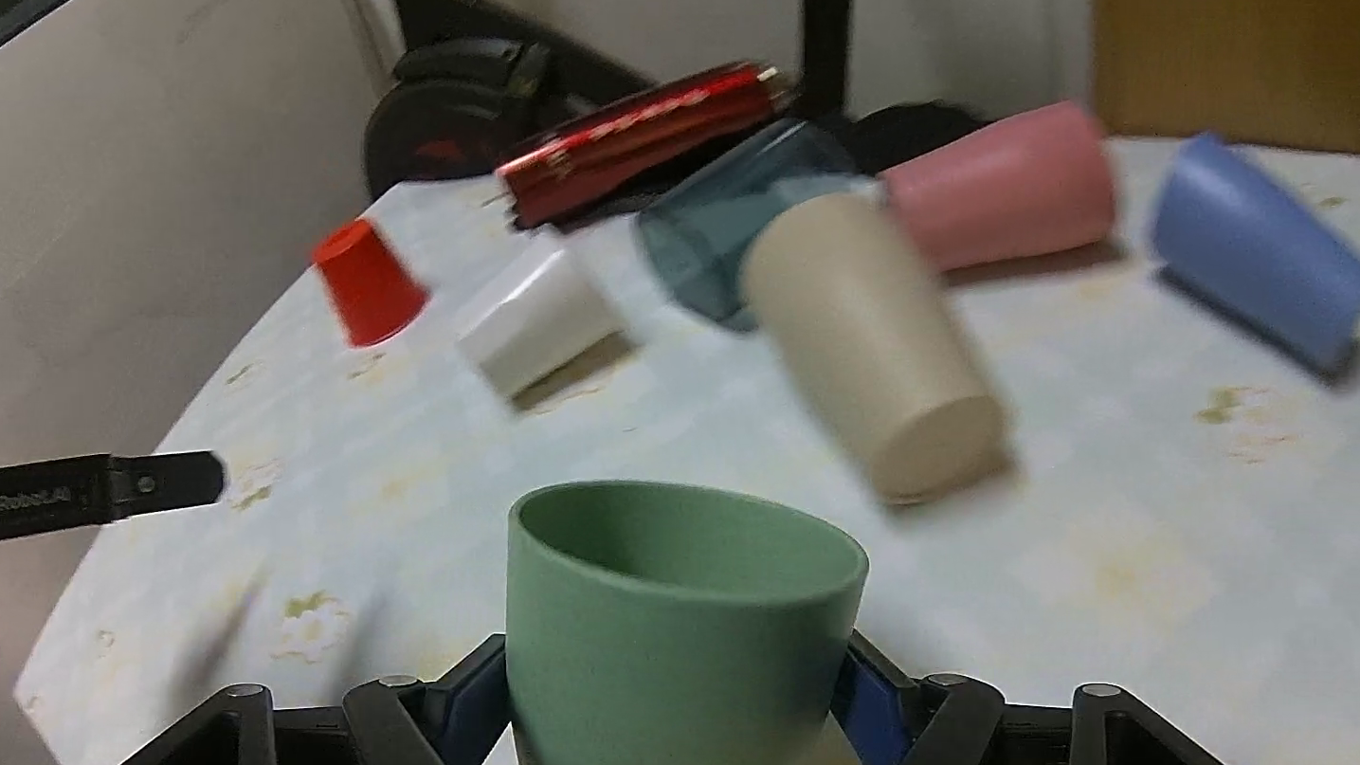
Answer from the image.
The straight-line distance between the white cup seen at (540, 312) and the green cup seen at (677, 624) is 231 mm.
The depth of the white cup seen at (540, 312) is 294 mm.
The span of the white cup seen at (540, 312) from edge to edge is 63 mm.
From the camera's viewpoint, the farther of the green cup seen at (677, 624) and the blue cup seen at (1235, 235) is the blue cup.
